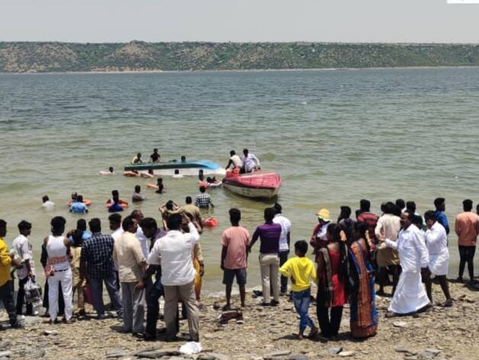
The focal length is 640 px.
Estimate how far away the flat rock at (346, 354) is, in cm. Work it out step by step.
Edges: (337, 354), (354, 353)
Physical size ≈ 23.4 cm
Size in pixels = √((354 − 337)² + (354 − 353)²) = 17 px
Depth = focal length × physical size / size in pixels = 640 × 23.4 / 17 = 880.9 cm
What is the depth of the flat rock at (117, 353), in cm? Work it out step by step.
Edges: (105, 354), (129, 353)
Physical size ≈ 30.8 cm
Size in pixels = √((129 − 105)² + (354 − 353)²) = 24 px
Depth = focal length × physical size / size in pixels = 640 × 30.8 / 24 = 821.3 cm
